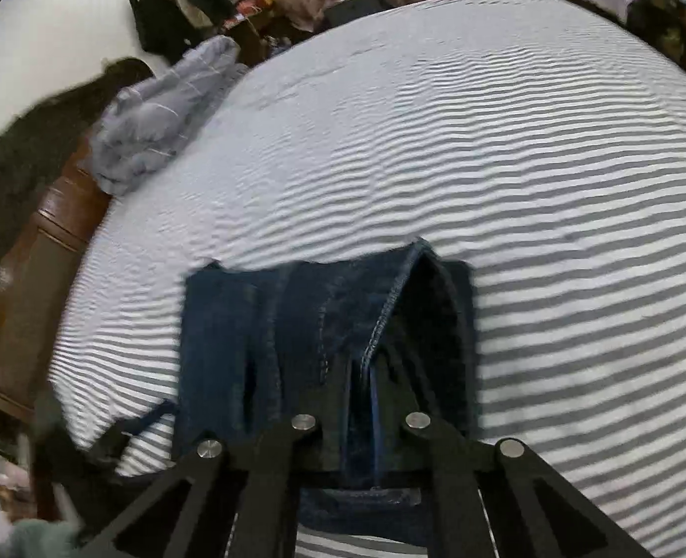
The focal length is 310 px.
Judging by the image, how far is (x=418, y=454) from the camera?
67 millimetres

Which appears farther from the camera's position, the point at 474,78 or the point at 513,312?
the point at 474,78

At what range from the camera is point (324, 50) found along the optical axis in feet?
2.56

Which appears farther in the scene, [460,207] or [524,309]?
[460,207]

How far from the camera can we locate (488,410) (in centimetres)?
18.9

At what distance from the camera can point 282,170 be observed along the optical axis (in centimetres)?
47.2

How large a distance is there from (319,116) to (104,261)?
87.5 cm

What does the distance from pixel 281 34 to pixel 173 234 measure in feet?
9.85

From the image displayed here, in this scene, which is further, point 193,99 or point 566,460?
point 193,99

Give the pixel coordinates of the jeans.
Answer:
(323,323)

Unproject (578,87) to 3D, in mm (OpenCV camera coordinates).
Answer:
(362, -304, 290)

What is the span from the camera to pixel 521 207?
0.831 feet

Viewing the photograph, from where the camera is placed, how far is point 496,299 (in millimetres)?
224

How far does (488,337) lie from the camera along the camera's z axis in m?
0.21

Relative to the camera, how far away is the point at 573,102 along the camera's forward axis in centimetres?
28.2

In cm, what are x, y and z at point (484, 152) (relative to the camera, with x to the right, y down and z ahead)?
(16.5, -15.1, 30.7)

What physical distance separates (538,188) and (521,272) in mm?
106

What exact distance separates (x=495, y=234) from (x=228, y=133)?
0.74 metres
